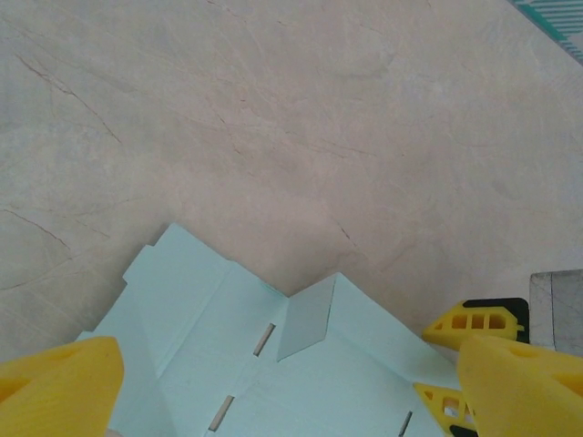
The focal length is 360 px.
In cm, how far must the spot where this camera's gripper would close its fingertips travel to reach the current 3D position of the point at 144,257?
11.2

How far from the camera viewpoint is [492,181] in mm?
330

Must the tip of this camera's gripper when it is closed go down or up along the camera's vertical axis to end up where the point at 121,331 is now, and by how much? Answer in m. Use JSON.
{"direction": "down", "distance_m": 0.019}

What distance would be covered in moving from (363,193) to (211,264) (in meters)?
0.117

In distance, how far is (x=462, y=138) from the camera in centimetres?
30.7

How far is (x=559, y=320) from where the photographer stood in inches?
6.04

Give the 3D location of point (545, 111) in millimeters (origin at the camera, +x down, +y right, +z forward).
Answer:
(-116, 278, 381)

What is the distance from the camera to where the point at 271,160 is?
0.214 metres

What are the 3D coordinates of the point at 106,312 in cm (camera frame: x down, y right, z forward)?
(4.4, -8.6, 16.9)

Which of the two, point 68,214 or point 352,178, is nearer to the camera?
point 68,214

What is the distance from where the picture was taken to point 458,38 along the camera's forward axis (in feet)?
1.005

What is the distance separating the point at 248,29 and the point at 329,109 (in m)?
0.070

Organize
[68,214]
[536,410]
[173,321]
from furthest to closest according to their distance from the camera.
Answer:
[173,321] → [68,214] → [536,410]

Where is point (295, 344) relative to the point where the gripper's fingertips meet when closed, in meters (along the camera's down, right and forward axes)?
(0.034, 0.004, 0.104)

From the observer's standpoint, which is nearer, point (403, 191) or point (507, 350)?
point (507, 350)

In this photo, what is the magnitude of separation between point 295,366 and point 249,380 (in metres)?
0.031

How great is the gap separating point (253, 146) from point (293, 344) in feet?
0.378

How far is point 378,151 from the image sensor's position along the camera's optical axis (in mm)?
258

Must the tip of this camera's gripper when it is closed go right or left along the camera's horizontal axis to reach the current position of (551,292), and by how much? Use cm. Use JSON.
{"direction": "right", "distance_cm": 12.0}

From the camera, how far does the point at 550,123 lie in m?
0.386

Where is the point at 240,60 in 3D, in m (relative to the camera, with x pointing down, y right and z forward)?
(-0.092, -0.026, 0.205)

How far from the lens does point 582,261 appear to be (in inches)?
16.60

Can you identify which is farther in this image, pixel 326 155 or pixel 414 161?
pixel 414 161

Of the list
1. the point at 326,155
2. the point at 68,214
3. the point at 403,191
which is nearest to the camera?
the point at 68,214

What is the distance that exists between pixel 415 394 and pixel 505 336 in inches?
3.75

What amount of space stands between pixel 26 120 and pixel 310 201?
0.151 meters

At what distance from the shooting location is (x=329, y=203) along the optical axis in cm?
23.6
